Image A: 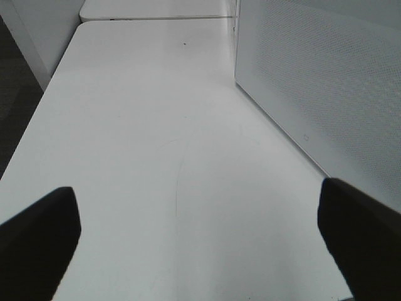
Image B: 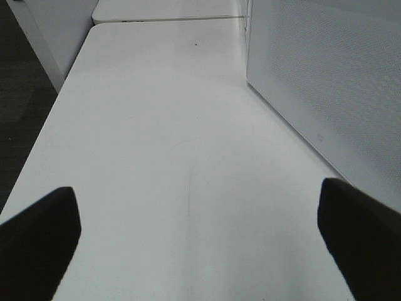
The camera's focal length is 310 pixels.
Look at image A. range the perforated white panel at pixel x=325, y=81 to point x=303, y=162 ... 5.2 inches
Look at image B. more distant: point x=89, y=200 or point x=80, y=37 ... Point x=80, y=37
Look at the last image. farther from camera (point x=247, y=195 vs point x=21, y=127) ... Point x=21, y=127
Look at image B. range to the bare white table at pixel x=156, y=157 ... 17.9 inches
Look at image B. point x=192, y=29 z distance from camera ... 26.7 inches
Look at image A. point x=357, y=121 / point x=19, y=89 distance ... 65.1 inches
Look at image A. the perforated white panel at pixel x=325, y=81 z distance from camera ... 13.6 inches
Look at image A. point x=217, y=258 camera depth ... 13.9 inches
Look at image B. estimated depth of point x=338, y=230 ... 4.3 inches
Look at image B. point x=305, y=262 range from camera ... 13.6 inches
